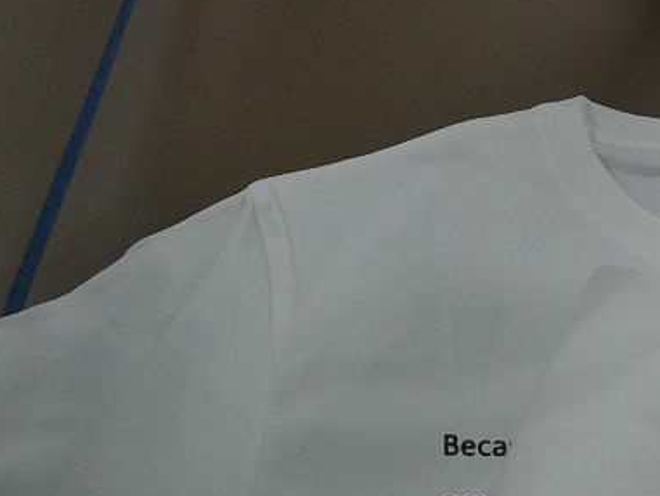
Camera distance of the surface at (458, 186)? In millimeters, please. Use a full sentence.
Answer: From the viewpoint of this photo, the surface at (458, 186) is 409 millimeters away.
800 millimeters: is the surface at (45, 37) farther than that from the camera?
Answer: No
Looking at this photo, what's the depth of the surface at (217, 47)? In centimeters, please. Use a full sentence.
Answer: The surface at (217, 47) has a depth from the camera of 50.7 centimeters.
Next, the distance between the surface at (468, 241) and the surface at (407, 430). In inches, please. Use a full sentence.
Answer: A string stretched from the surface at (468, 241) to the surface at (407, 430) would measure 4.0 inches.
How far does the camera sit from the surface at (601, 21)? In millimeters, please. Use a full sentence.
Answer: Seen from the camera, the surface at (601, 21) lies at a depth of 467 millimeters.
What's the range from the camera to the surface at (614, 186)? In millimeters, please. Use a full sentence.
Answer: The distance between the lens and the surface at (614, 186) is 393 millimeters.
